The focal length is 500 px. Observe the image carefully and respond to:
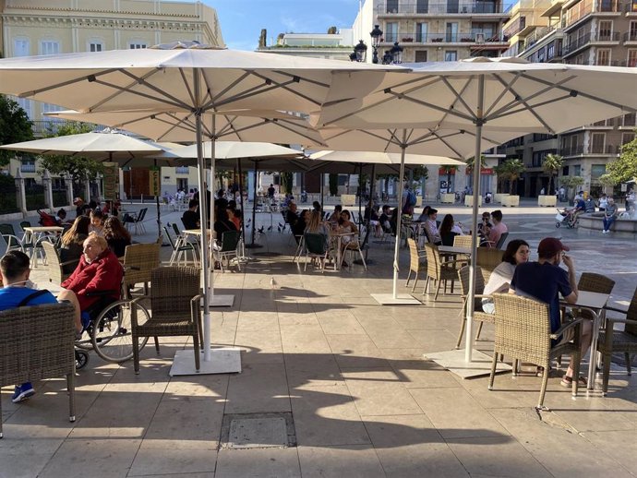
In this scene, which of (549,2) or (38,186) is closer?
(38,186)

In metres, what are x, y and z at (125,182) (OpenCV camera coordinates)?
(-16.58, -4.87, 42.47)

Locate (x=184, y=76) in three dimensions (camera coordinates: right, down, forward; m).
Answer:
(-1.20, -1.46, 4.43)

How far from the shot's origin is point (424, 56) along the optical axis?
53781 millimetres

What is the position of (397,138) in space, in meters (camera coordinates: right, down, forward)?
(1.17, -1.49, 7.36)

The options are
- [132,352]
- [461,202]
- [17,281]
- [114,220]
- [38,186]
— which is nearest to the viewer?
[17,281]

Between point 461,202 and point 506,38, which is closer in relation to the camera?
point 461,202

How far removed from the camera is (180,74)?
4930 mm

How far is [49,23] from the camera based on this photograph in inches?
1532

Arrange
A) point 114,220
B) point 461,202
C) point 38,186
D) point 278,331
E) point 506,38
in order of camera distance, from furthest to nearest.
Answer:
point 506,38, point 461,202, point 38,186, point 114,220, point 278,331

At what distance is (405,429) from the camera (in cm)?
336

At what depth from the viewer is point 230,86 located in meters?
4.30

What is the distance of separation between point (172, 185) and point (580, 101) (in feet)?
134

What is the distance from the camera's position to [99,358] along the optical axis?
4.63 m

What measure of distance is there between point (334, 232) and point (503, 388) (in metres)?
5.68

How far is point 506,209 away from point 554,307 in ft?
113

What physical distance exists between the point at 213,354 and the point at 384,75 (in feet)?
9.51

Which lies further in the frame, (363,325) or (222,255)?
(222,255)

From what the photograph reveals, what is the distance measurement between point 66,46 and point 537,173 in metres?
51.4

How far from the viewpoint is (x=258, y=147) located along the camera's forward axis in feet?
32.2

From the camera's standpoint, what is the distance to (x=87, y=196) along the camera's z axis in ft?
104

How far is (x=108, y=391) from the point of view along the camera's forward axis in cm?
388

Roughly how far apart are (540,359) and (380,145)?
5149 mm
